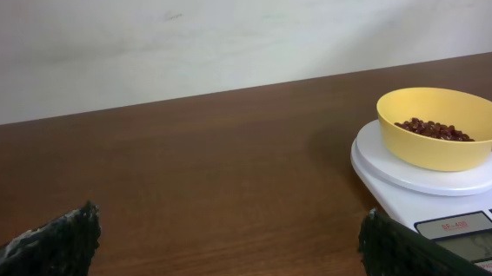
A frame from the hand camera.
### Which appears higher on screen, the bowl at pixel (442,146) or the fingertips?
the bowl at pixel (442,146)

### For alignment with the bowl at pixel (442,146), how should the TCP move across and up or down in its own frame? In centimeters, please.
right: 19 cm and down: 6 cm

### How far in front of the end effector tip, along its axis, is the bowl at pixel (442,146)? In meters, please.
~0.15 m

